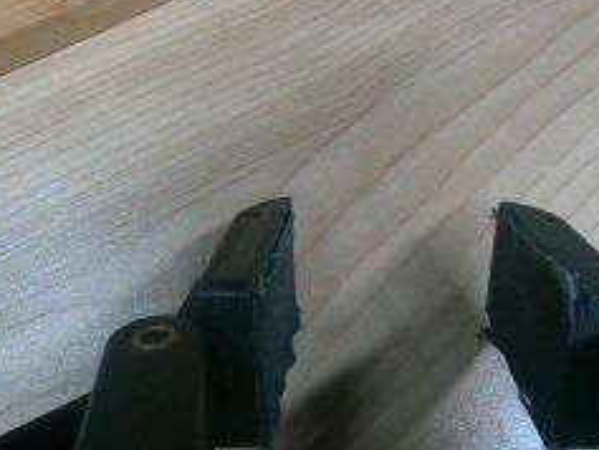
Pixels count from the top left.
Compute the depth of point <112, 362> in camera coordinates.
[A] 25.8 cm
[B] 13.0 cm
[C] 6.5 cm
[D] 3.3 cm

C

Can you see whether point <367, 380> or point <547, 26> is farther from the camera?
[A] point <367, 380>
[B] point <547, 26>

B

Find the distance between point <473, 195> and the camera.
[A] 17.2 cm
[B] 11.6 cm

B

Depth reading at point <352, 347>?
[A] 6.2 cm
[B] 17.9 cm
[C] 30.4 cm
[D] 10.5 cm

D

